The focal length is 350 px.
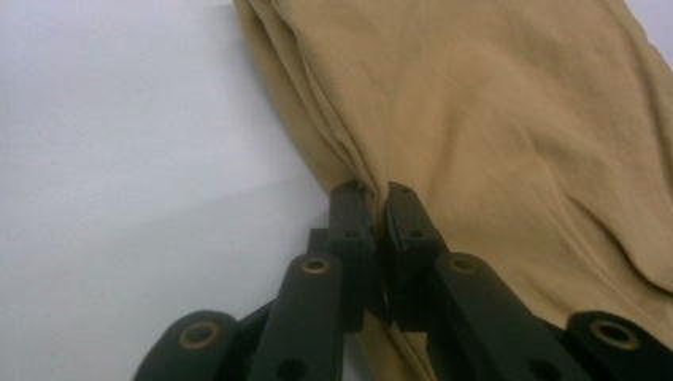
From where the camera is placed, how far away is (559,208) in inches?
4.83

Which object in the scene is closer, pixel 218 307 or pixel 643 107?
pixel 218 307

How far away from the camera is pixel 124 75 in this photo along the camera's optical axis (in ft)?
0.342

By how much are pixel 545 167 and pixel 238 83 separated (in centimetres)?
11.5

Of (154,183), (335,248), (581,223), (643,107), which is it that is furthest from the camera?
(643,107)

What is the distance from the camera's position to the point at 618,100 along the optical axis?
14.7 cm

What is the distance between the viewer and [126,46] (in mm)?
107

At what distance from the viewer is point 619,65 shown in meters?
0.152

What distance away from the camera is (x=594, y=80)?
14.9cm

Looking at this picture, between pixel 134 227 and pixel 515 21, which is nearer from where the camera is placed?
pixel 134 227

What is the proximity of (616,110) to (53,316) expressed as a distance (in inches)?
8.14

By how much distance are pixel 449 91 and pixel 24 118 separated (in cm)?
13.1

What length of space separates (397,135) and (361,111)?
0.061ft

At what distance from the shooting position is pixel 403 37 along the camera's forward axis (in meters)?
0.123

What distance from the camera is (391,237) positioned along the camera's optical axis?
0.260 feet

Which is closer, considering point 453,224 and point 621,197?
point 453,224

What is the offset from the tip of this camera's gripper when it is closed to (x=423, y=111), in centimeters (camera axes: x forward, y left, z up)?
(0.4, -2.0, 3.4)

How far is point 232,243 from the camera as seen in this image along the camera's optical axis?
3.87 inches

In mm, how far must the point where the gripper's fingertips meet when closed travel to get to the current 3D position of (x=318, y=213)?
22

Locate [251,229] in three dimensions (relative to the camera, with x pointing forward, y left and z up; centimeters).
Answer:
(10.1, 2.5, -1.1)

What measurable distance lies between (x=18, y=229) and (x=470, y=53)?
6.16 inches

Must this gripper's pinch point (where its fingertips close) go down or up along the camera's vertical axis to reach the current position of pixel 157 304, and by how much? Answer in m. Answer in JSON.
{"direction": "down", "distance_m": 0.021}

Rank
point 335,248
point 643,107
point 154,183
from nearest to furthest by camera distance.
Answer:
point 335,248 < point 154,183 < point 643,107

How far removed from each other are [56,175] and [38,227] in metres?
0.014

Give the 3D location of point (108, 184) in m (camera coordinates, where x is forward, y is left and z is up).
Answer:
(0.093, 0.062, 0.002)

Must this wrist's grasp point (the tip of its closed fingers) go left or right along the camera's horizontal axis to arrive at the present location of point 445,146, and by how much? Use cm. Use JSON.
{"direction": "right", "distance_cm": 2.6}

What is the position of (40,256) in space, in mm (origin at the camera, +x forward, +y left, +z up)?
(83, 72, -16)
